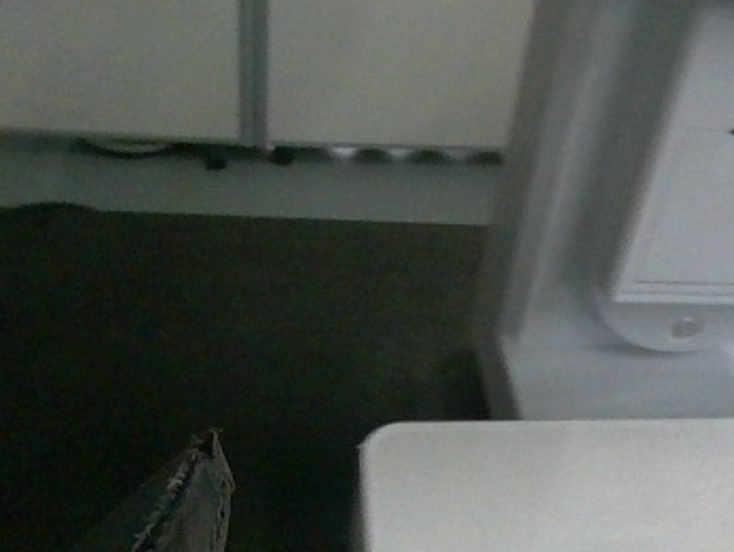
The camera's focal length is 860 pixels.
Prompt: Need depth of the surface at <457, 413> from the camera. Give it in inches. Digits only.
Response: 19.4

Prompt: In this picture, how far from the camera is the surface at <663, 407>? Give it in inches. Digits only.
Response: 17.0

Prompt: Compute the depth of the surface at <17, 373> in camera coordinates. Give it in inches. Digits only.
Response: 20.0

Prompt: Is the distance from the camera to the surface at <400, 529> smaller than the distance from the camera to the surface at <546, 30>?
Response: yes

